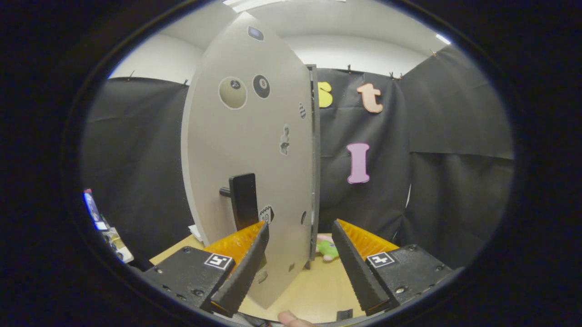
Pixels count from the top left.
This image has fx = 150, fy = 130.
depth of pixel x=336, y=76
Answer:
Close to 89.2cm.
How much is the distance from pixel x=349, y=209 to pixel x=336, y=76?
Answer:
I get 116.7cm.
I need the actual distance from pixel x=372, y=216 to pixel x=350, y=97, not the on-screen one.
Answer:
Around 104.7cm, point to point.
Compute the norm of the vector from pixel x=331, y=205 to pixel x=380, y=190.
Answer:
Close to 39.5cm.
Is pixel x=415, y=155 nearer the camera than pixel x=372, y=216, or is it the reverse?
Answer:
Pixel x=415, y=155 sits closer.
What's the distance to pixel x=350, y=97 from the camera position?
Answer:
The depth is 90.9cm.
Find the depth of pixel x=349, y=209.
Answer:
Its depth is about 102.4cm.
